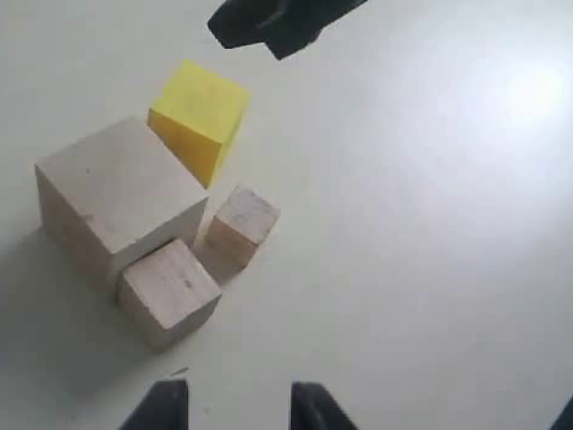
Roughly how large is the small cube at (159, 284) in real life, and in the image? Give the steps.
True span ≈ 6.4 cm
Endpoints: (140, 259), (194, 328)
Apparent span = √((194 - 140)² + (328 - 259)²) = 88 px
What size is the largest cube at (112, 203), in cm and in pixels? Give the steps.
True span ≈ 10.3 cm
Endpoints: (58, 240), (177, 160)
Apparent span = √((177 - 58)² + (240 - 160)²) = 143 px
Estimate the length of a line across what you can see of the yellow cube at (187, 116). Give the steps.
True span ≈ 6.2 cm
Endpoints: (158, 99), (231, 141)
Apparent span = √((231 - 158)² + (141 - 99)²) = 84 px
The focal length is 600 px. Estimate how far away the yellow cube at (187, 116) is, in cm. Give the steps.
Depth = focal length × true span / apparent span = 600 × 6.2 / 84 = 44.3 cm
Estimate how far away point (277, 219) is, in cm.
45.6
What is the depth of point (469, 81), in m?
0.632
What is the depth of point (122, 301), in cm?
42.5
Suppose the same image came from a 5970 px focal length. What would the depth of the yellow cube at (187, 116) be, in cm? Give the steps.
Depth = focal length × true span / apparent span = 5970 × 6.2 / 84 = 440.6 cm
